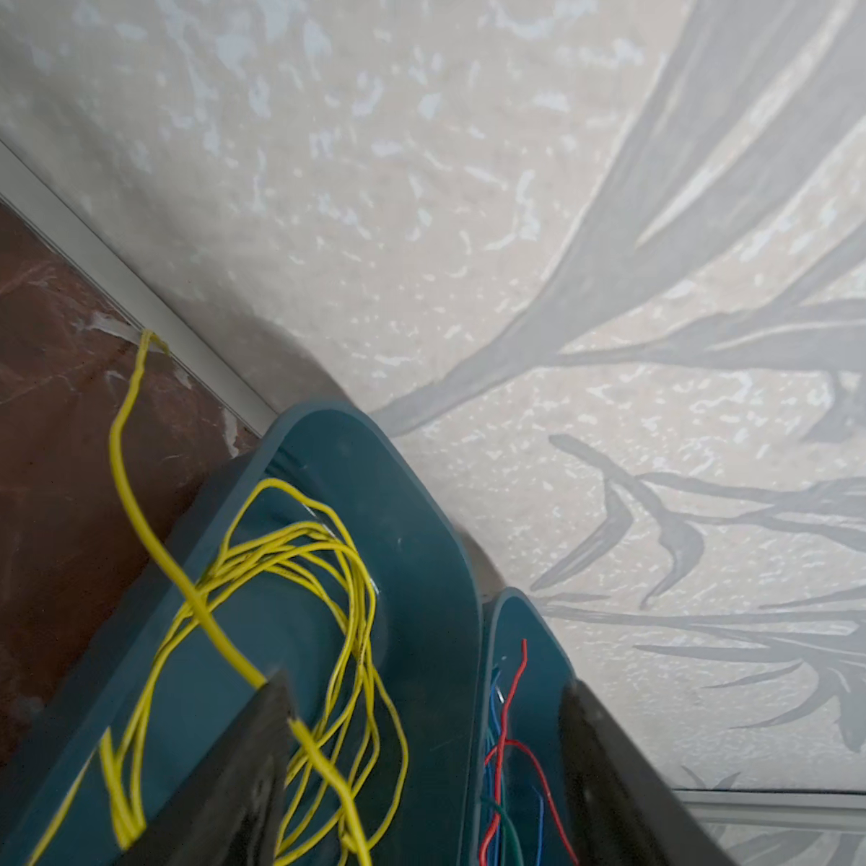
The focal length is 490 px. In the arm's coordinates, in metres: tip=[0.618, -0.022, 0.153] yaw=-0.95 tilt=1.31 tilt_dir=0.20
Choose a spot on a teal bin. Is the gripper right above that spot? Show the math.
Teal bin: at (327, 452)
Going straight down, the gripper lands at: (119, 745)
Offset right in the image ~ 0.051 m
Offset up in the image ~ 0.114 m
Image right, in the arm's axes = (cos(yaw), sin(yaw)) = (cos(-0.95), sin(-0.95)) = (0.582, -0.813)
Image up, in the arm's axes = (-sin(yaw), cos(yaw)) = (0.813, 0.582)
Move = offset right * image right + offset up * image up = 0.051 * (0.582, -0.813) + 0.114 * (0.813, 0.582) = (0.122, 0.025) m
Target = tip + move = (0.618, -0.022) + (0.122, 0.025) = (0.740, 0.003) m
Length of the move = sqrt(0.122**2 + 0.025**2) = 0.125 m
Lined up (within 0.02 m)? 0.125 >= 0.02, so no
